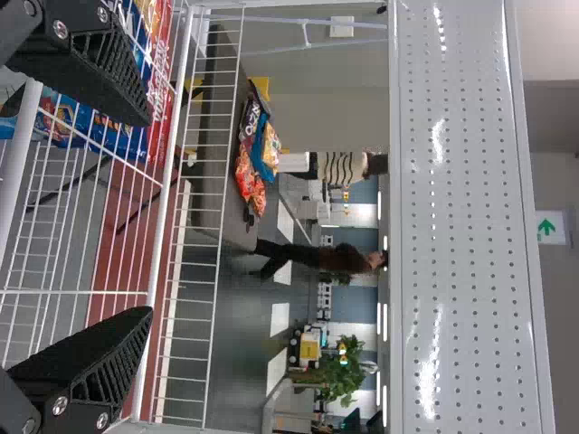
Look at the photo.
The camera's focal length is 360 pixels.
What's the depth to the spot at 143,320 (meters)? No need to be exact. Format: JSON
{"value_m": 0.15}
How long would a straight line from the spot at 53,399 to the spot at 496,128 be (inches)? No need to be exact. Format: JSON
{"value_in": 22}
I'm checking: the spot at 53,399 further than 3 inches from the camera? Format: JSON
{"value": true}
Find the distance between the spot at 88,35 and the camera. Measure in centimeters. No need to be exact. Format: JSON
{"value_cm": 11}
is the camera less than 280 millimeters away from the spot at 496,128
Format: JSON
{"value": false}
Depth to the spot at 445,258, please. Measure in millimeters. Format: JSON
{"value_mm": 468}
